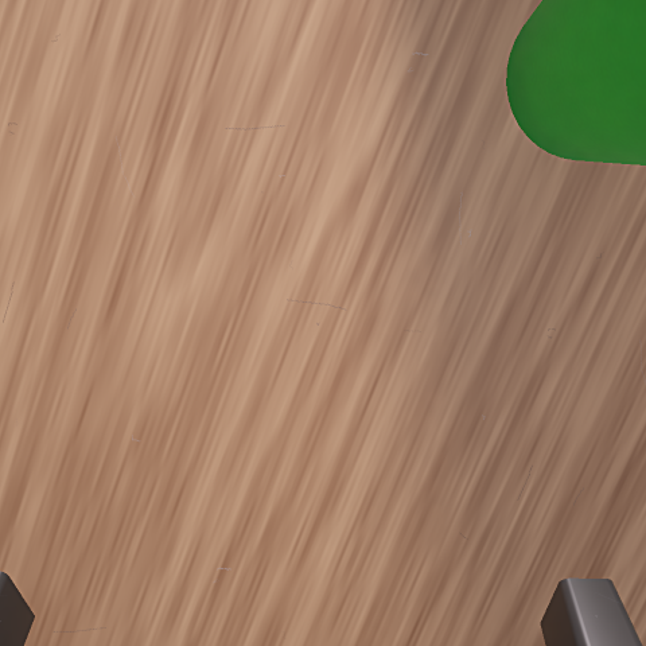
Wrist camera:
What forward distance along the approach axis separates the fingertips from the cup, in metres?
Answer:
0.043 metres
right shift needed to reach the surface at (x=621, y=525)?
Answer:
yes
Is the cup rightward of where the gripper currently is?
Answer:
yes
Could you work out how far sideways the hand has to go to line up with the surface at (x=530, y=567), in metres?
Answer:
right 0.073 metres
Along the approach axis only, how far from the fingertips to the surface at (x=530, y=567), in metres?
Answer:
0.048 metres
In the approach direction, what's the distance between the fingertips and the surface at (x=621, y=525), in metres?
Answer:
0.056 metres
